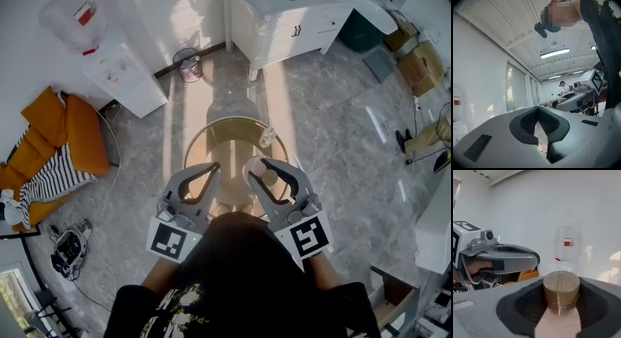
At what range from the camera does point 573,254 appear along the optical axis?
118.7cm

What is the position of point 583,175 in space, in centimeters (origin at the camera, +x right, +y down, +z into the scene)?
(71.3, -129.1, 98.4)

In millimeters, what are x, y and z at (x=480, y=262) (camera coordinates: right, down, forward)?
(-97, 17, 154)

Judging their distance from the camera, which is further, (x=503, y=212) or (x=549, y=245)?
(x=503, y=212)

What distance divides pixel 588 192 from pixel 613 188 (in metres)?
0.408

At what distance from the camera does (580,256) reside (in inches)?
49.13

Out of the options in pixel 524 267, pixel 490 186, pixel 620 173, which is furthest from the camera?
pixel 490 186

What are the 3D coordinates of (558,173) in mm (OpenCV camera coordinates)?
(335, -1508, 1239)

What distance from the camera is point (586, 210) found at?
1074 millimetres

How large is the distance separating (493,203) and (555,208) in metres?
2.372

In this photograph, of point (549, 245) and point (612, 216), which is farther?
point (549, 245)

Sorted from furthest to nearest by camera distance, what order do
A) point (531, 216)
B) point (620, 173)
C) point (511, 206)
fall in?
point (511, 206) → point (531, 216) → point (620, 173)

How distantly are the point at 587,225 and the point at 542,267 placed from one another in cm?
107.4

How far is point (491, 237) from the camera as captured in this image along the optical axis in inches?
8.02

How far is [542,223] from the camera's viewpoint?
61.71 inches

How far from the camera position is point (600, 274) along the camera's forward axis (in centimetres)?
109.9

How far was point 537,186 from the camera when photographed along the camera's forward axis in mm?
1560

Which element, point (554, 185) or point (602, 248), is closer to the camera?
point (602, 248)

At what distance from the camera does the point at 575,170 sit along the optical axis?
3.406 ft

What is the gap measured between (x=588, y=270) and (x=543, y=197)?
5.022 feet

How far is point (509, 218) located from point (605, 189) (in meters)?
2.135

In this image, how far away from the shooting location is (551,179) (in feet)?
4.414

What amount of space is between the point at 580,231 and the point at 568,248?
357mm
